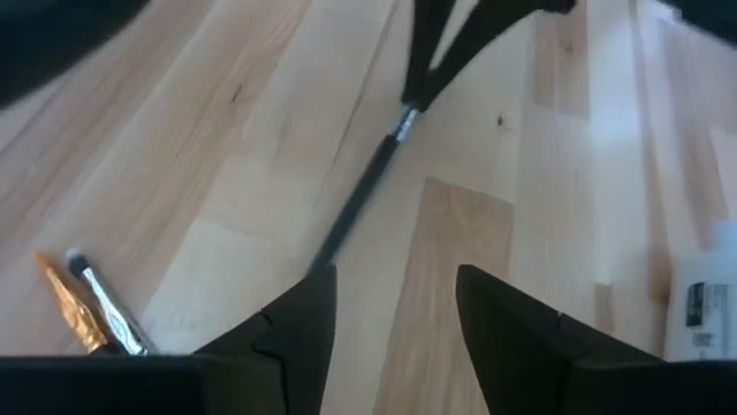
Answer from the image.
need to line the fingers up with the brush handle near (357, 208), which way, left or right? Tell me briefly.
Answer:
Compared with the jaws, the brush handle near (357, 208) is off to the left.
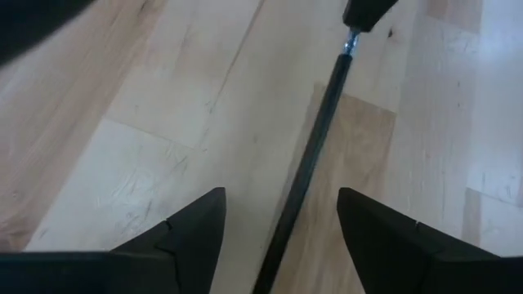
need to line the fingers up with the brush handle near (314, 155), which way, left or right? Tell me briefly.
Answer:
Compared with the jaws, the brush handle near (314, 155) is off to the right.
